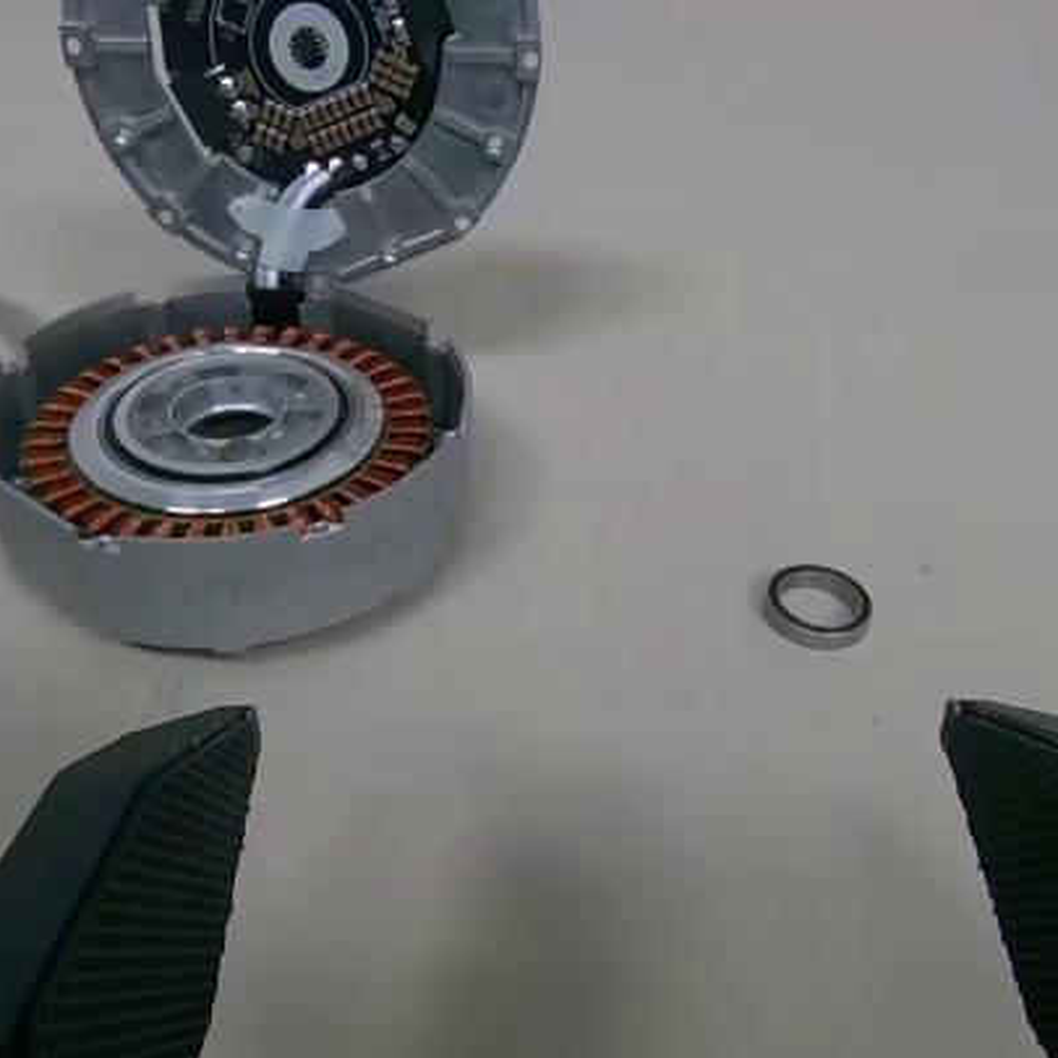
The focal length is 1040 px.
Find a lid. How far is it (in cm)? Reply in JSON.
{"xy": [325, 142], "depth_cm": 21.2}
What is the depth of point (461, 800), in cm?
15.6
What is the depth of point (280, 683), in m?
0.173
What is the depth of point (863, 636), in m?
0.178
